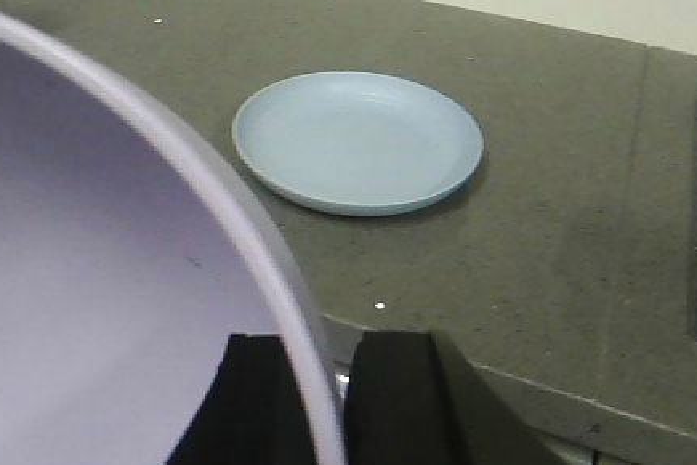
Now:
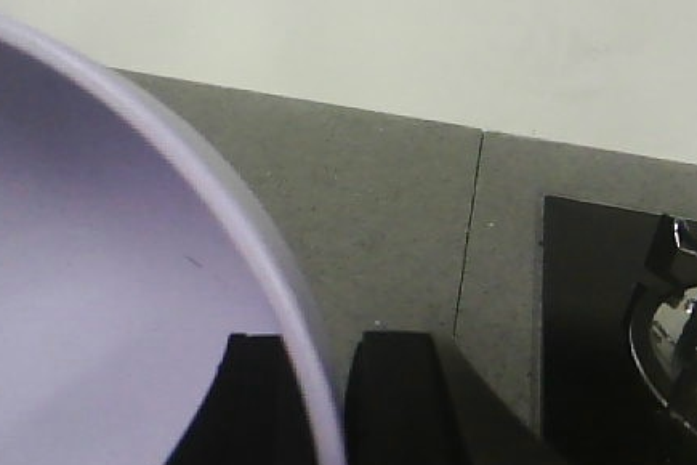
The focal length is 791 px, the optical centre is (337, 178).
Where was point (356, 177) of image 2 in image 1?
[546, 68]
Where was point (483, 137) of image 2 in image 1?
[646, 52]
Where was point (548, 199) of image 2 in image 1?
out of view
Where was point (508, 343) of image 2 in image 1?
[673, 175]
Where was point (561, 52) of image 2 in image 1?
out of view
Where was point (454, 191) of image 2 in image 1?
[626, 83]
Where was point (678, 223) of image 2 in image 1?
out of view
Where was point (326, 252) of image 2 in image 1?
[527, 111]
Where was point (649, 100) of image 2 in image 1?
out of view
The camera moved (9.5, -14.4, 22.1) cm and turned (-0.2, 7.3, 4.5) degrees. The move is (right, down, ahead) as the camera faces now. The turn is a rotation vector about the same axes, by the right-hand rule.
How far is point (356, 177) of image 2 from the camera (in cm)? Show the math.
Same point in image 1: (546, 68)
Lens distortion: small
Corrected for the turn = (546, 68) rotated by (0.2, -7.3, -4.5) degrees = (432, 56)
Disparity in y = 56 - 177 = -121 px
Pixels from centre = 56 - 178 = -122 px
Depth = (focal length * move down - pixels from centre * move ahead) / disparity = (791 * (-14.4) - (-122) * 22.1) / (-121) = (-11390.4 - (-2696.2)) / (-121) = -8694.2 / (-121) = 71.9 cm
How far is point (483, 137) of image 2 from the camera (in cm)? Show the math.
Same point in image 1: (646, 52)
Lens distortion: small
Corrected for the turn = (646, 52) rotated by (0.2, -7.3, -4.5) degrees = (525, 35)
Disparity in y = 35 - 137 = -102 px
Pixels from centre = 35 - 178 = -143 px
Depth = (focal length * move down - pixels from centre * move ahead) / disparity = (791 * (-14.4) - (-143) * 22.1) / (-102) = (-11390.4 - (-3160.3)) / (-102) = -8230.1 / (-102) = 80.7 cm
